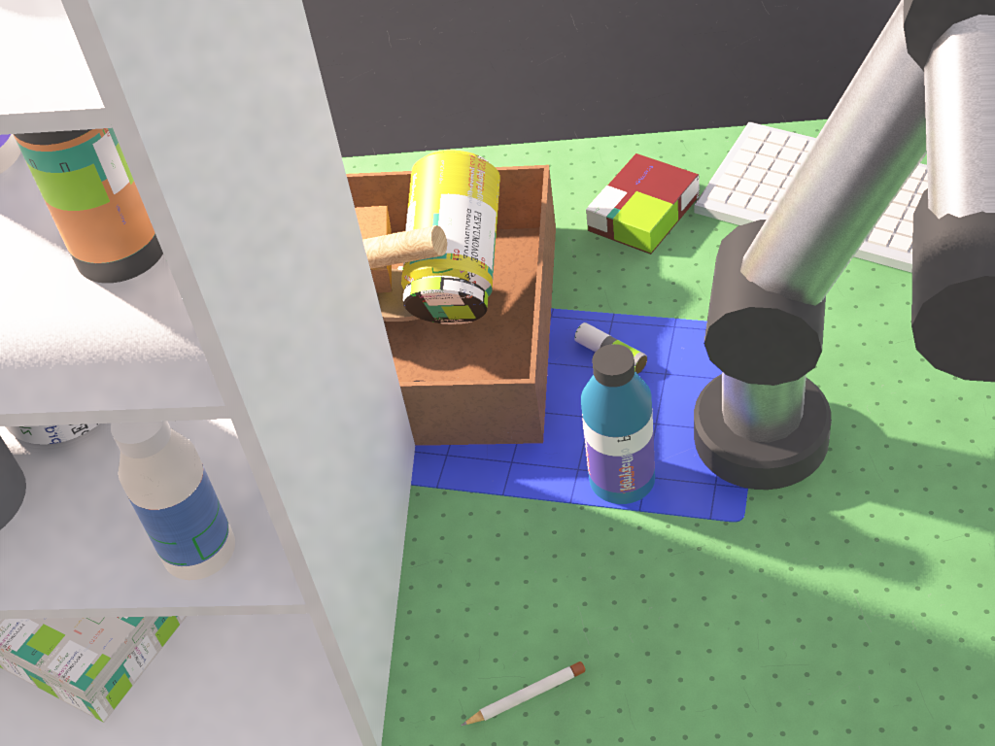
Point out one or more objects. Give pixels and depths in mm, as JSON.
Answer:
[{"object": "bottle", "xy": [618, 427], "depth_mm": 998}, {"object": "jar", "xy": [468, 231], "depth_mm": 1129}]

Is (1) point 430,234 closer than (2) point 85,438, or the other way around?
(2) point 85,438

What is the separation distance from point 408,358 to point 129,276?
0.47 m

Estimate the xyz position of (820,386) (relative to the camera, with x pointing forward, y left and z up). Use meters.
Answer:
(1.126, -0.265, -0.011)

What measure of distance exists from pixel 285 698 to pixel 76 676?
145 millimetres

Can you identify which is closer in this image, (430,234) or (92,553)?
(92,553)

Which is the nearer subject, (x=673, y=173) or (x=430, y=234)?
(x=430, y=234)

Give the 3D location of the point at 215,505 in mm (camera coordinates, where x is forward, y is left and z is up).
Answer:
(810, 167, -78)

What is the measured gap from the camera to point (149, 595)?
827 mm

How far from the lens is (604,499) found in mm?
1071

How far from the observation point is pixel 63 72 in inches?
22.02

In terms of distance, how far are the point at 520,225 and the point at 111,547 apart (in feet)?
1.84

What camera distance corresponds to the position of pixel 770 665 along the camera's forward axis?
96.4 centimetres

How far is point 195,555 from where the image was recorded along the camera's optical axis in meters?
0.81

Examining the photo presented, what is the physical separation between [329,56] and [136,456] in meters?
2.23

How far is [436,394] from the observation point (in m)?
1.08

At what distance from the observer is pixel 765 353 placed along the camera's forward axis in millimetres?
955

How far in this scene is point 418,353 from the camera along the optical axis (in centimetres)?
119.6
